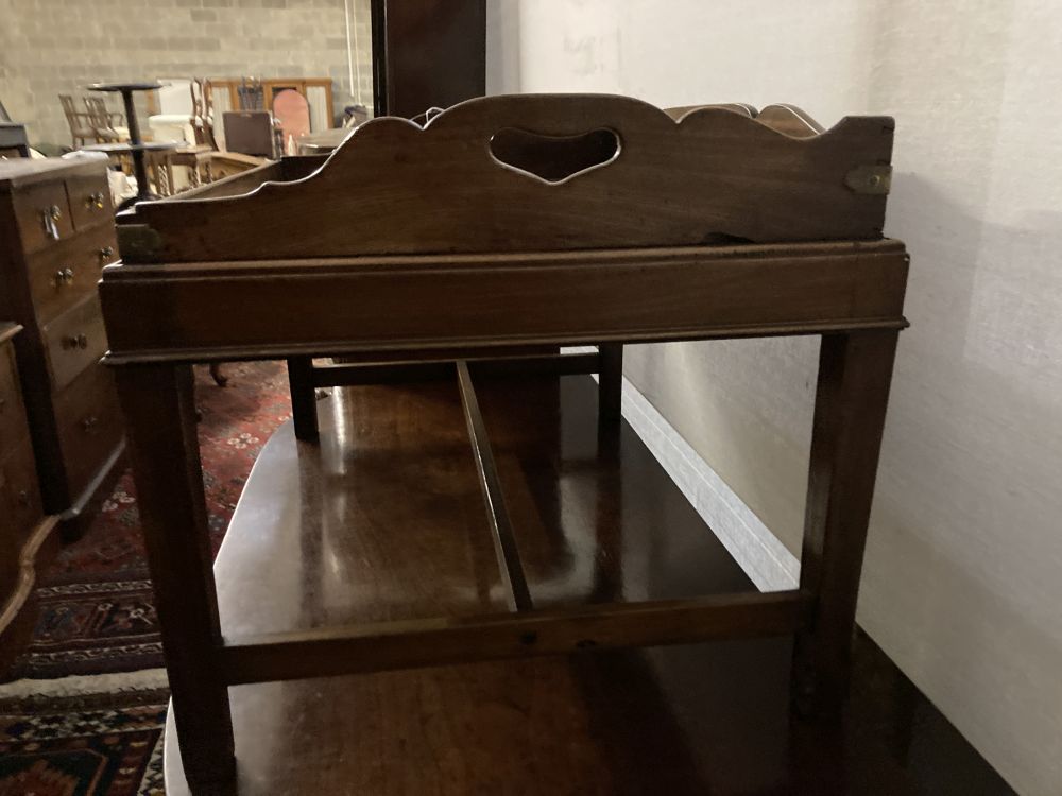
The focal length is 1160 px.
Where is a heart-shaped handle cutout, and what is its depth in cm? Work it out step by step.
Location: (554, 152)
Edges: (491, 152), (618, 153)
Apparent span = sqrt((618 - 491)^2 + (153 - 152)^2) = 127 px
Real span ≈ 10.3 cm
Depth = focal length * real span / apparent span = 1160 * 10.3 / 127 = 94.1 cm
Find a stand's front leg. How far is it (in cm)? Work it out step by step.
Location: (841, 504)
Edges: (816, 708), (860, 332)
Apparent span = sqrt((860 - 816)^2 + (708 - 332)^2) = 379 px
Real span ≈ 26.4 cm
Depth = focal length * real span / apparent span = 1160 * 26.4 / 379 = 80.8 cm
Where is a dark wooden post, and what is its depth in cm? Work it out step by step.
Location: (181, 565)
Edges: (152, 364), (212, 791)
Apparent span = sqrt((212 - 152)^2 + (791 - 364)^2) = 431 px
Real span ≈ 28.4 cm
Depth = focal length * real span / apparent span = 1160 * 28.4 / 431 = 76.4 cm
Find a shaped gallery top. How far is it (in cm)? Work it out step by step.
Location: (540, 185)
Edges: (120, 222), (890, 158)
Apparent span = sqrt((890 - 120)^2 + (222 - 158)^2) = 773 px
Real span ≈ 47.9 cm
Depth = focal length * real span / apparent span = 1160 * 47.9 / 773 = 71.9 cm
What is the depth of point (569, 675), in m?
1.00
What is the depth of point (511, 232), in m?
0.72
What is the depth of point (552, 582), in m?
1.15
